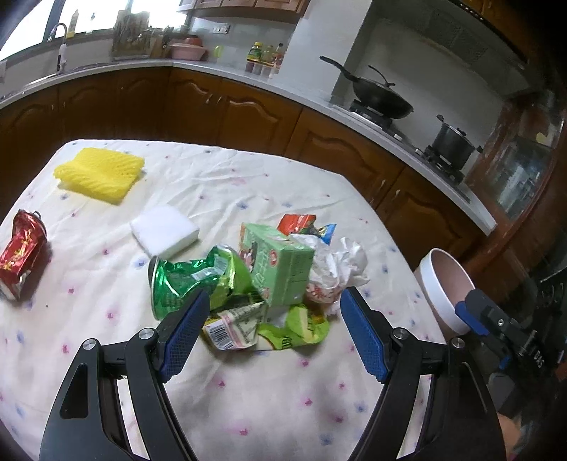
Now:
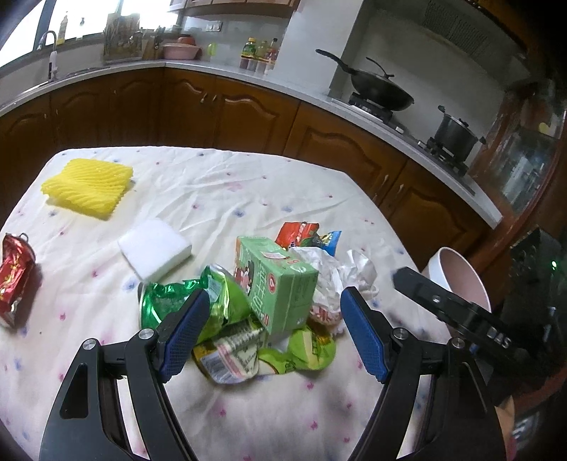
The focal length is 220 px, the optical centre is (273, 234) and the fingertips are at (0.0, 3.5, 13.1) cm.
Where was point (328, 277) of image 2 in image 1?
[323, 260]
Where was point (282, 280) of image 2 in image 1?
[283, 254]
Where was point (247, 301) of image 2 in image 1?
[249, 277]
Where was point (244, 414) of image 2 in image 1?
[242, 387]
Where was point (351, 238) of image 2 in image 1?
[346, 234]
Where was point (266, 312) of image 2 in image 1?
[267, 285]
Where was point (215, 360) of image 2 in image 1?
[219, 328]
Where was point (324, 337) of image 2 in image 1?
[319, 316]
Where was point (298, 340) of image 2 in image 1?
[295, 316]
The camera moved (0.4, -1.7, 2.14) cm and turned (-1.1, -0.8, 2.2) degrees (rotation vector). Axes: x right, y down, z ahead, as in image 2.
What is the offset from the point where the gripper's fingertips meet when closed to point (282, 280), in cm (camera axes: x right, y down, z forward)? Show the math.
In image 1: (283, 254)
Lens distortion: small
Corrected for the turn = (283, 254) rotated by (1.1, 0.8, -2.2) degrees = (287, 249)
Shift in y = 249 − 280 = -31 px
Pixels from centre = 249 − 234 = 15 px
Depth = (focal length × move down − pixels from centre × move ahead) ÷ shift = (220 × (-1.7) − 15 × 2.14) ÷ (-31) = (-374 − 32.1) ÷ (-31) = -406.1 ÷ (-31) = 13.1 cm
Right of the camera = (x − centre x) × depth ÷ focal length = (282 − 273) × 13.1 ÷ 220 = 0.5 cm
Down from the camera = (y − centre y) × depth ÷ focal length = (280 − 234) × 13.1 ÷ 220 = 2.7 cm
From the fingertips = (right, down, depth) − fingertips = (0.5, 2.7, 13.1) − (0.0, 3.5, 13.1) = (0.5, -0.8, 0.0) cm
Between the fingers? yes
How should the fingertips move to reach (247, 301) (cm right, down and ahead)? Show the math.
In image 1: (249, 277)
Lens distortion: small
Corrected for the turn = (249, 277) rotated by (1.1, 0.8, -2.2) degrees = (254, 273)
Shift in y = 273 − 301 = -28 px
Pixels from centre = 273 − 234 = 39 px
Depth = (focal length × move down − pixels from centre × move ahead) ÷ shift = (220 × (-1.7) − 39 × 2.14) ÷ (-28) = (-374 − 83.46) ÷ (-28) = -457.46 ÷ (-28) = 16.3 cm
Right of the camera ≈ -2.0 cm
Down from the camera ≈ 5.2 cm
From the fingertips = (right, down, depth) − fingertips = (-2.0, 5.2, 16.3) − (0.0, 3.5, 13.1) = (-2.0, 1.7, 3.2) cm
Between the fingers? no
